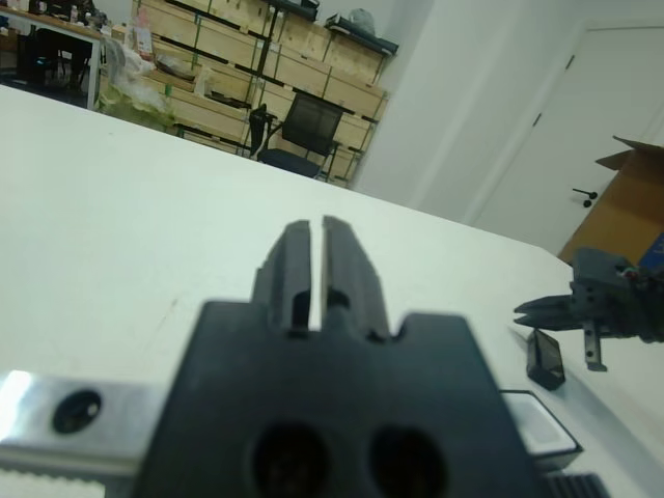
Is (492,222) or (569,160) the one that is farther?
(492,222)

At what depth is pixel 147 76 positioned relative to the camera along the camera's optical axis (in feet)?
7.444

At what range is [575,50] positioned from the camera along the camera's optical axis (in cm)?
231.3

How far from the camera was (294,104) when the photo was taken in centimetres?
226.8

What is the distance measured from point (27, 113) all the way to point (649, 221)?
7.623 feet

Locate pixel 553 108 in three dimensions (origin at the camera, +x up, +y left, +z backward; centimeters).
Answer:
(112.8, -190.0, -239.8)

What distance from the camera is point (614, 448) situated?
9.20 inches

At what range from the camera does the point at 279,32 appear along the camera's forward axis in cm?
252.6

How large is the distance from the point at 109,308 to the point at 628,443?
417 millimetres

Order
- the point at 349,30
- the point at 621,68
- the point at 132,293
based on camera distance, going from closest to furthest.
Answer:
the point at 132,293 → the point at 621,68 → the point at 349,30

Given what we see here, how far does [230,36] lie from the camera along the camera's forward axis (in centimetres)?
247.4

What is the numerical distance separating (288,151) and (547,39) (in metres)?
2.212

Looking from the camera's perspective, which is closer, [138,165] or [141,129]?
[138,165]

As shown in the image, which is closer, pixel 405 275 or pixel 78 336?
pixel 78 336

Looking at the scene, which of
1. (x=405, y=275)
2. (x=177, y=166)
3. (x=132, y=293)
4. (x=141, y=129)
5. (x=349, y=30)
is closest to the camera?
(x=132, y=293)

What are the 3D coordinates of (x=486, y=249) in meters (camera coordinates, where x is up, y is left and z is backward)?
(0.002, -0.352, -0.626)

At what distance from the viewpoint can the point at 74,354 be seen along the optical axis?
0.159 m

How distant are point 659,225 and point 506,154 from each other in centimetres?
149.6

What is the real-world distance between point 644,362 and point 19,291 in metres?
0.687

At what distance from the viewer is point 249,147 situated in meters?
2.488

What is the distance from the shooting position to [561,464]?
19.1cm

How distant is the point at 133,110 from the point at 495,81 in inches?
109.22

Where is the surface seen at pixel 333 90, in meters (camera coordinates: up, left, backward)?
(1.349, -0.167, -2.583)
